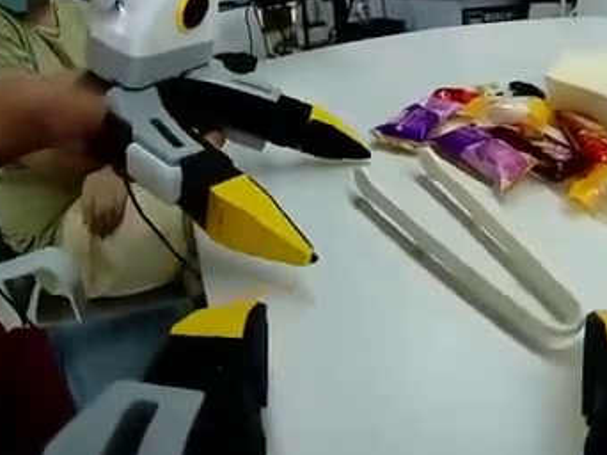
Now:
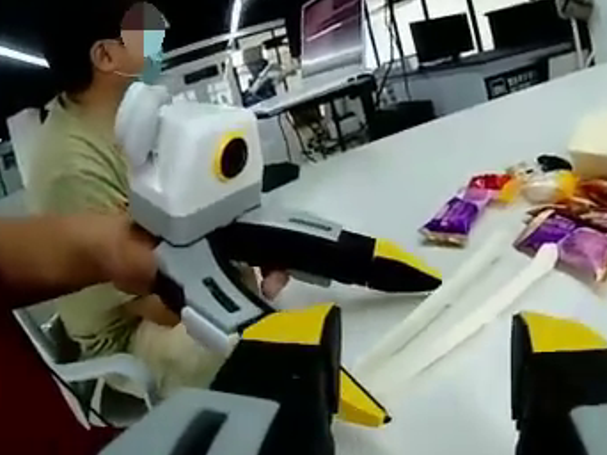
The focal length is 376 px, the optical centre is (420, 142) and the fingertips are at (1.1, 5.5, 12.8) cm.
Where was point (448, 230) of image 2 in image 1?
[402, 135]
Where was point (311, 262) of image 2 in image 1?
[248, 121]
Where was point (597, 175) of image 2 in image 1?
[572, 108]
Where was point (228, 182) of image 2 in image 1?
[186, 32]
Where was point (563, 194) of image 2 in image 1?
[533, 120]
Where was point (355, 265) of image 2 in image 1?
[291, 129]
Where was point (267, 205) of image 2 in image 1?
[214, 67]
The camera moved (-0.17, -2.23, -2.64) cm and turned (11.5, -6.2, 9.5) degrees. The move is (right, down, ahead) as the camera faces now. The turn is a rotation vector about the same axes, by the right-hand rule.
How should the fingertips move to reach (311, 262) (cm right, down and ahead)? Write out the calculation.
Same point in image 1: (248, 121)
Lens distortion: too large to triangulate
Depth by eye ≈ 21.7 cm
Right of the camera ≈ -6.7 cm
Down from the camera ≈ 7.3 cm
From the fingertips = (right, down, depth) − fingertips = (-6.7, 7.3, 21.7) − (1.1, 5.5, 12.8) = (-7.8, 1.8, 8.9) cm
Is that point where the fingertips would close? no
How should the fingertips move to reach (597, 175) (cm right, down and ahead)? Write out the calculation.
Same point in image 1: (572, 108)
Lens distortion: too large to triangulate
Depth by eye ≈ 30.8 cm
Right of the camera ≈ 15.8 cm
Down from the camera ≈ 2.9 cm
From the fingertips = (right, down, depth) − fingertips = (15.8, 2.9, 30.8) − (1.1, 5.5, 12.8) = (14.7, -2.6, 18.0) cm
Is that point where the fingertips would close? no
